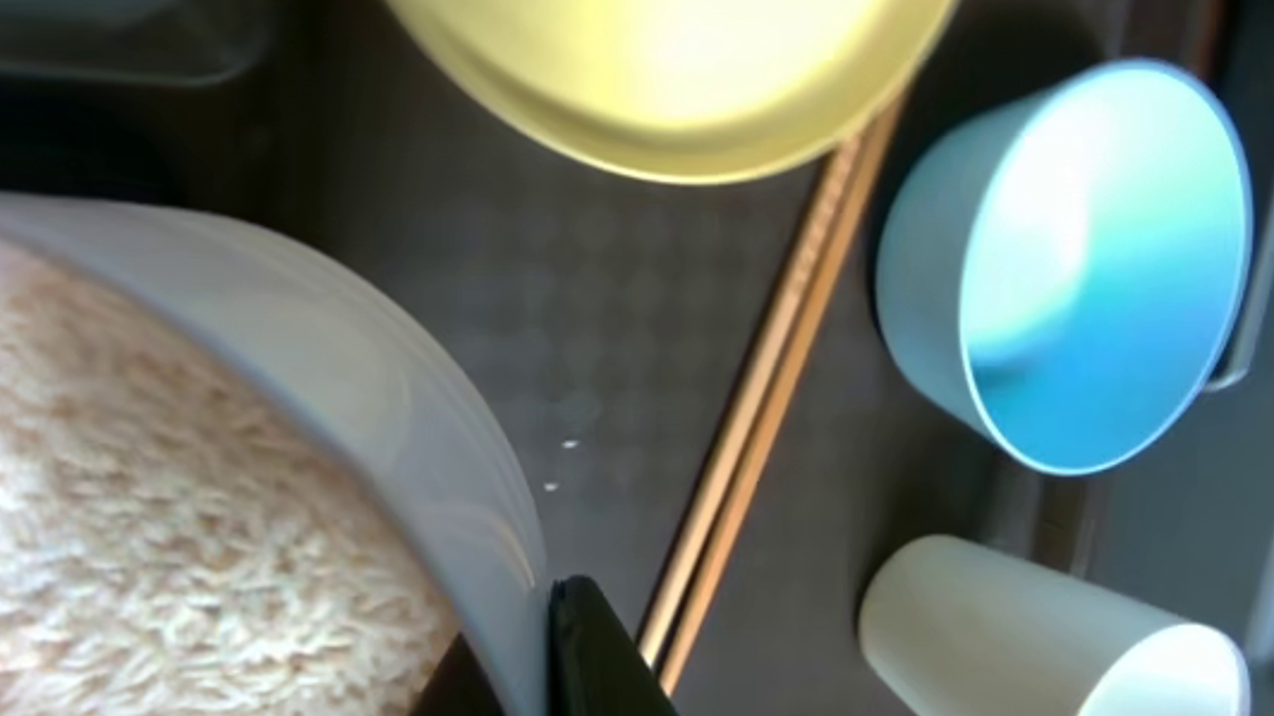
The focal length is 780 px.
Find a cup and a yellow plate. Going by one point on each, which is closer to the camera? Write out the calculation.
Cup: at (1066, 245), depth ≈ 27.5 cm
Yellow plate: at (688, 39), depth ≈ 21.5 cm
Comparison: 21.5 < 27.5
Answer: yellow plate
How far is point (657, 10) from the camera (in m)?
0.211
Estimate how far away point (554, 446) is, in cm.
22.7
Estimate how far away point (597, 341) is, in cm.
22.6
